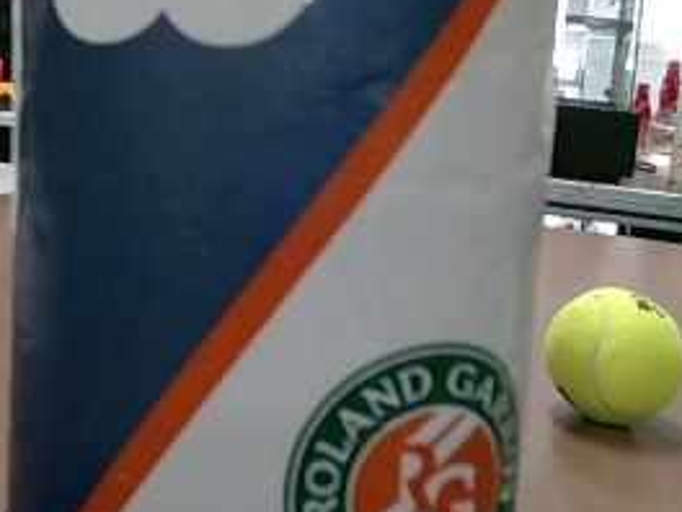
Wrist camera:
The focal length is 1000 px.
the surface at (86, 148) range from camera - 10.0 centimeters
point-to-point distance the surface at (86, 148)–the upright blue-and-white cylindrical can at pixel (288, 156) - 2.1 centimeters
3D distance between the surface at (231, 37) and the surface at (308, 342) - 3.0 centimeters
